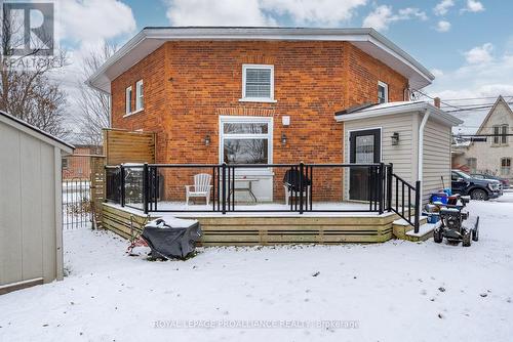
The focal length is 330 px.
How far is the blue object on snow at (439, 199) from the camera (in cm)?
664.8
